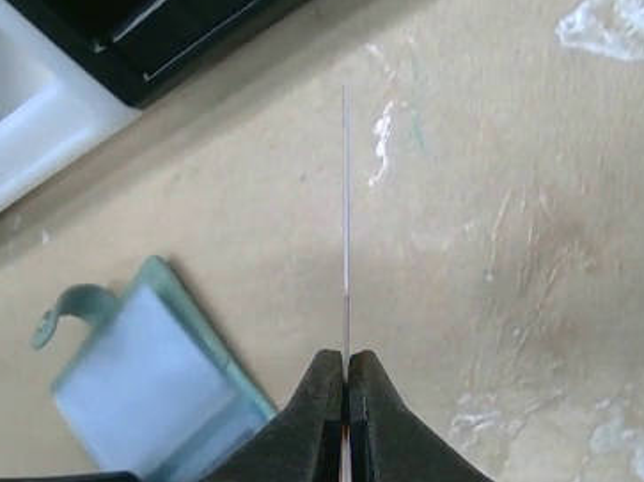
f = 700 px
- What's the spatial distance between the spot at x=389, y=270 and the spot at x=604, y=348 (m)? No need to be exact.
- 0.08 m
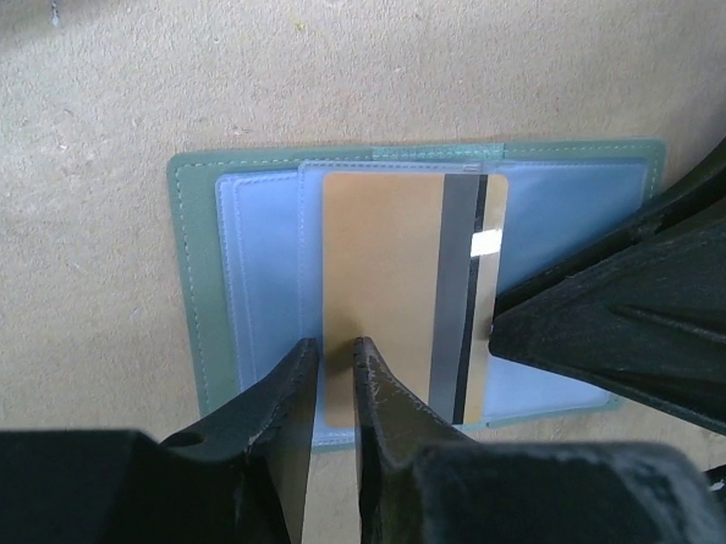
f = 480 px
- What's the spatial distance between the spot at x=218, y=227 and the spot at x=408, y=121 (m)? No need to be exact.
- 0.07 m
